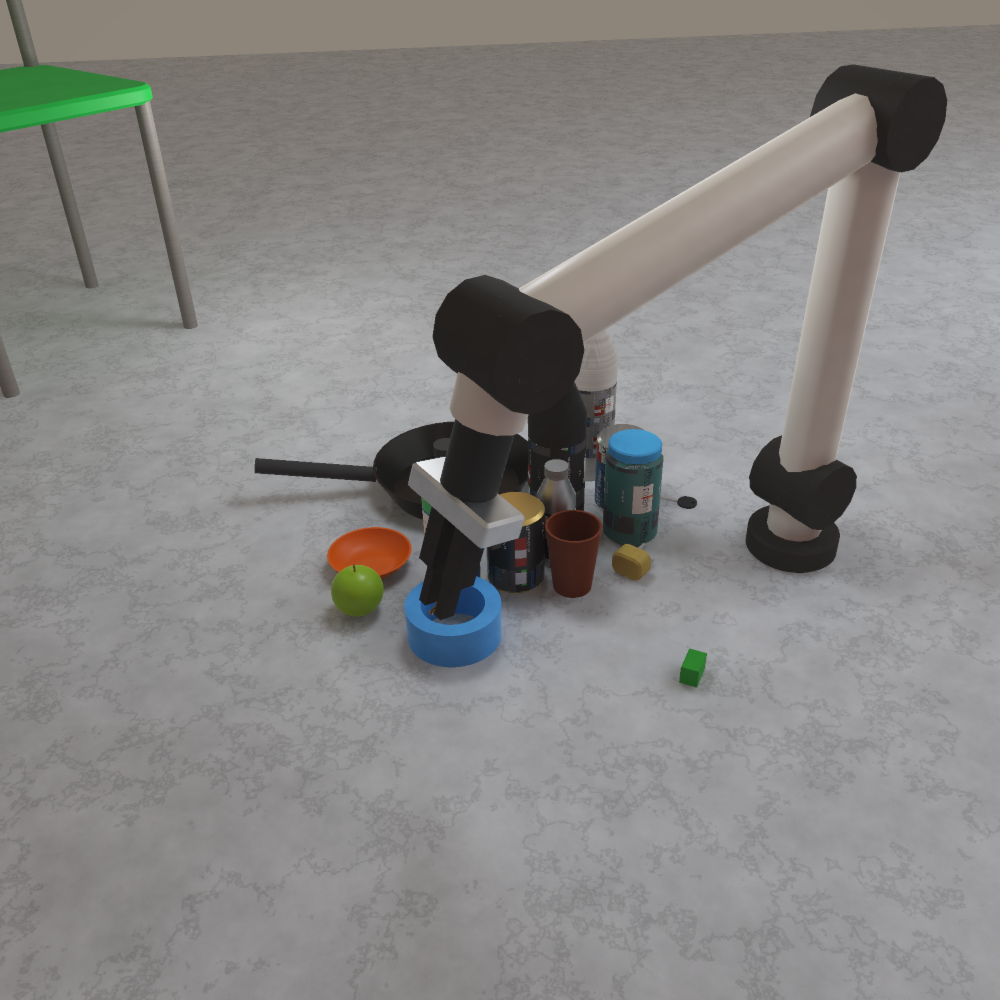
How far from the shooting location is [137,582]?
4.050 feet

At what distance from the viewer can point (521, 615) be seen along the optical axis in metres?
1.162

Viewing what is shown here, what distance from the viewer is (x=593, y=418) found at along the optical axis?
4.439 ft

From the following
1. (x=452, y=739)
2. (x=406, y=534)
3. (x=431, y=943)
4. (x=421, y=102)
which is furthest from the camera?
(x=421, y=102)

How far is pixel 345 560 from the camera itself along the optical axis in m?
1.254

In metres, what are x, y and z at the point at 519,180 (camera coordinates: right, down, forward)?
(0.058, -0.944, 2.794)

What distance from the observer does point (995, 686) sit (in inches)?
41.06

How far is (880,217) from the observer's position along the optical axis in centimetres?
99.3

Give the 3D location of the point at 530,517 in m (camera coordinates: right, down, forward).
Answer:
(0.037, 0.021, 1.144)

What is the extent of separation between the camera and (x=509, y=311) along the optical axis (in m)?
0.748

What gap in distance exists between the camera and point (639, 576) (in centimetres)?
120.1

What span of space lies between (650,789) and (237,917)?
1.321ft

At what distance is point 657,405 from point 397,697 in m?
0.773

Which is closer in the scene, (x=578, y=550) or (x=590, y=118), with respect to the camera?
(x=578, y=550)

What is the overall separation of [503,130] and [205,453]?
225.8cm

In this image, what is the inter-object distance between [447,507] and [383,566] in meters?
0.410

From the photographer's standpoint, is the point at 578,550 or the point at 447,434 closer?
the point at 578,550

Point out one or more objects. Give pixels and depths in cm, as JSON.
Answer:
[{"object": "key", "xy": [683, 501], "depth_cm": 135.5}, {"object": "bowl", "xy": [370, 550], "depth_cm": 127.4}]
